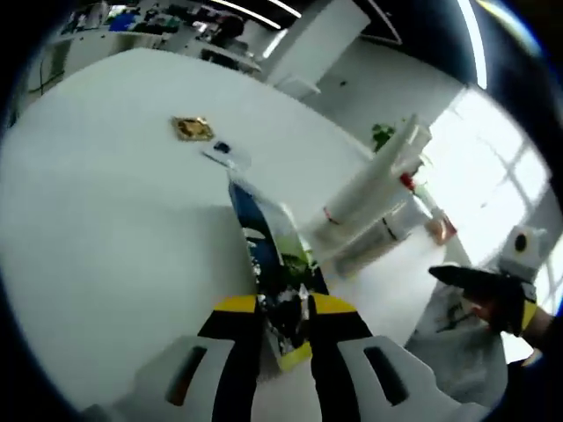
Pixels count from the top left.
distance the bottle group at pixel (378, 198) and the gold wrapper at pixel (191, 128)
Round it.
It's about 27 centimeters.
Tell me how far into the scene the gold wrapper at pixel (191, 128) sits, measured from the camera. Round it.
I'd estimate 23 centimeters.
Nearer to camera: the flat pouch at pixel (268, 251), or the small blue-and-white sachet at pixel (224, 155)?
The flat pouch is closer.
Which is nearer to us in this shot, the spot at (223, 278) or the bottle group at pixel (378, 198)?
Going with the spot at (223, 278).
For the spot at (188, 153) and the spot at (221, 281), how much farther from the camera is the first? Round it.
Just about 7 centimeters.
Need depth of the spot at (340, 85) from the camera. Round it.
Approximately 273 centimeters.
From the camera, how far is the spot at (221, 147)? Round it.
I'd say 24 centimeters.
